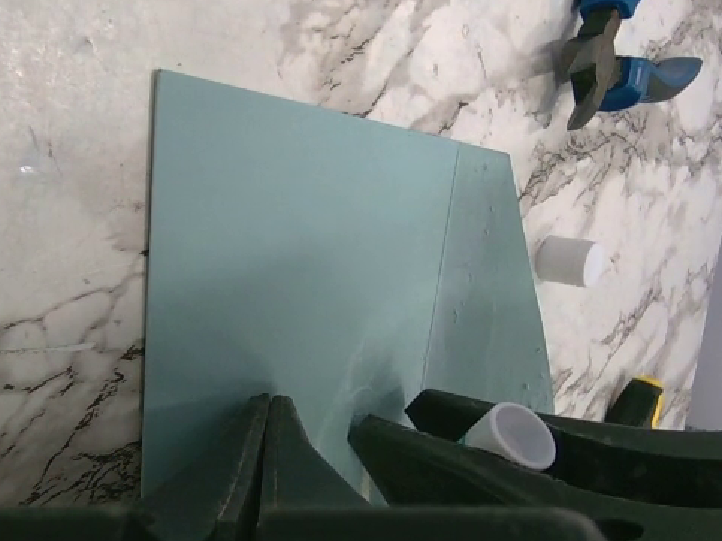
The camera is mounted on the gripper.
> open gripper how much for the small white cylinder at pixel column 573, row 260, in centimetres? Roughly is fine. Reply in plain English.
For the small white cylinder at pixel column 573, row 260, the width is 2 cm.
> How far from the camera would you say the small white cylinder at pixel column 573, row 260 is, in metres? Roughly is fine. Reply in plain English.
In this image, the depth of the small white cylinder at pixel column 573, row 260 is roughly 0.24 m.
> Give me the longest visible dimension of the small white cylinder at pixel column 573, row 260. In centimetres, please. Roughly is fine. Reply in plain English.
Tip to tip, the small white cylinder at pixel column 573, row 260 measures about 3 cm.
